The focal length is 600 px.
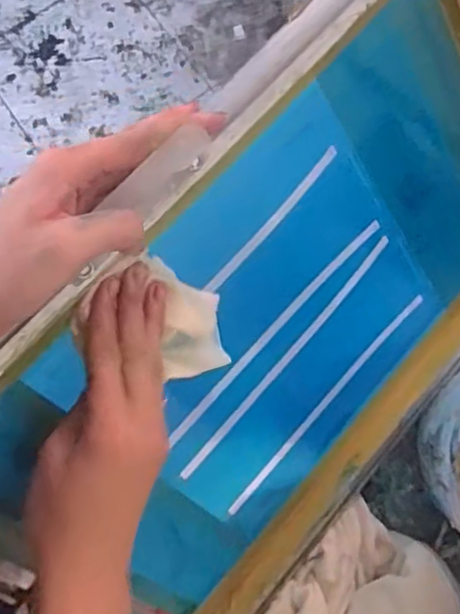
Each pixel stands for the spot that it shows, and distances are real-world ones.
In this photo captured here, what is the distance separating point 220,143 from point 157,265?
0.10 m

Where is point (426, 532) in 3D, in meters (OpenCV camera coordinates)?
(0.201, 0.223, 0.642)

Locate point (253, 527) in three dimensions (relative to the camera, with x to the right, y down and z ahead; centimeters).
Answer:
(2.2, 19.6, 58.0)

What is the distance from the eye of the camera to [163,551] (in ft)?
1.78

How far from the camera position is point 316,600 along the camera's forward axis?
575mm

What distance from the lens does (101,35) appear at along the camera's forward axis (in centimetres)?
166.0

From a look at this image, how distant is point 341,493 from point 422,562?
0.292 feet

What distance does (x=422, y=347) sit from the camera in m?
0.62

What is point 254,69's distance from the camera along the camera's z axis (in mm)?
388

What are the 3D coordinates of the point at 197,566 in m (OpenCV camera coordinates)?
(-0.028, 0.222, 0.562)

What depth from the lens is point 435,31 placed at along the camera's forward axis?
50.4cm

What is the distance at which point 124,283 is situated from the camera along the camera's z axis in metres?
0.40

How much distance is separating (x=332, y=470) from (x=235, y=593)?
141mm

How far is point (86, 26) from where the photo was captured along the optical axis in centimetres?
165.3

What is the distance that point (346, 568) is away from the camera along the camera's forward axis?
587 mm
